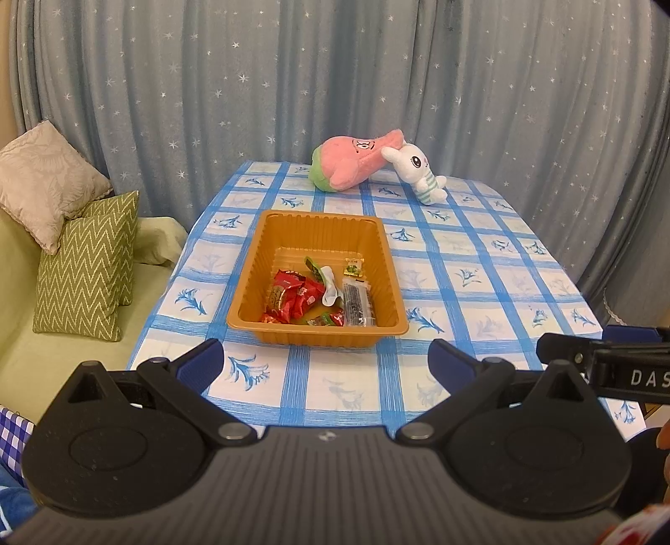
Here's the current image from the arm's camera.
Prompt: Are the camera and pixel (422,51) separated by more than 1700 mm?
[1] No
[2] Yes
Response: 1

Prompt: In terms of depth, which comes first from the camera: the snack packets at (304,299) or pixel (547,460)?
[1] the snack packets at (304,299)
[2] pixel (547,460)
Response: 2

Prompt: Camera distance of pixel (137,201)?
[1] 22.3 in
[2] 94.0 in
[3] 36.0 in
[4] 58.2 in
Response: 3

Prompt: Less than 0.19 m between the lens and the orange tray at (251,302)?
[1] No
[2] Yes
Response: 1

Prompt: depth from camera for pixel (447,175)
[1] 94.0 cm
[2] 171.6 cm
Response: 1

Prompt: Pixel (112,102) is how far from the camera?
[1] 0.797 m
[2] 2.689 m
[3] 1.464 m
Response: 1

